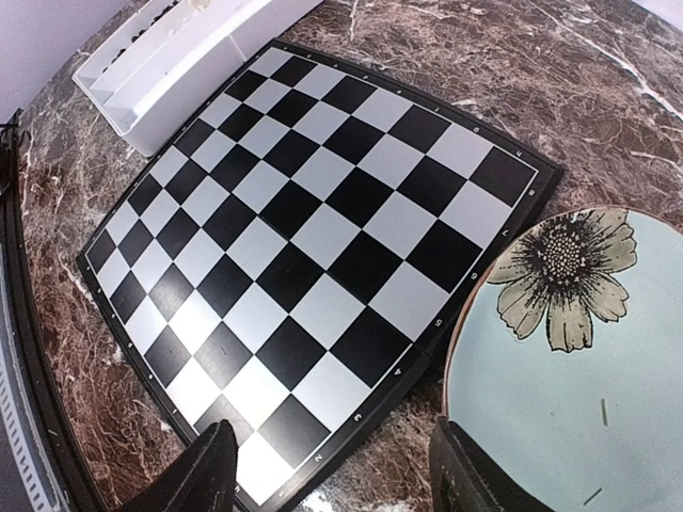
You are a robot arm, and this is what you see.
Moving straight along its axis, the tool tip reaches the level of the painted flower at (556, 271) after 4in.
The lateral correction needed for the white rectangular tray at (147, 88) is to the left.
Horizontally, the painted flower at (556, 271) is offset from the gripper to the right.
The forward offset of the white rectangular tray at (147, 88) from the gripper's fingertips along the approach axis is 13in.
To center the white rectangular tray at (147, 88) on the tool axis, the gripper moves 8in left and 4in up.
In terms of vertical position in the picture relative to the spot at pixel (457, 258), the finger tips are further down.
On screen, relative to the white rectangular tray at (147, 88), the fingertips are lower.
